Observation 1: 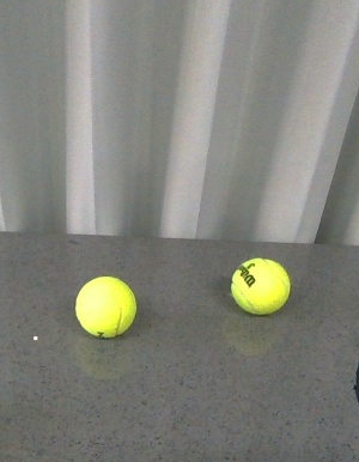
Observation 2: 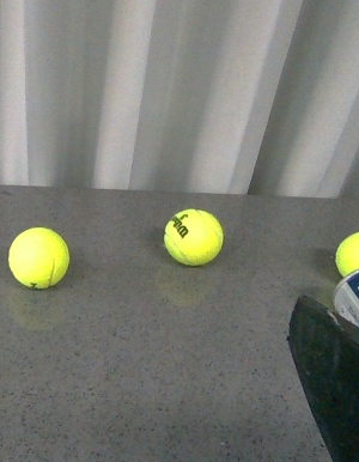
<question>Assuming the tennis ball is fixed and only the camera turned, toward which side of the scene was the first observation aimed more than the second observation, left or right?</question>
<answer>Left.</answer>
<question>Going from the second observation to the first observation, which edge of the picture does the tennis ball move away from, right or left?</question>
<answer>Left.</answer>
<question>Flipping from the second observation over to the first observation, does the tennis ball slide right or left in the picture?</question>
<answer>Right.</answer>
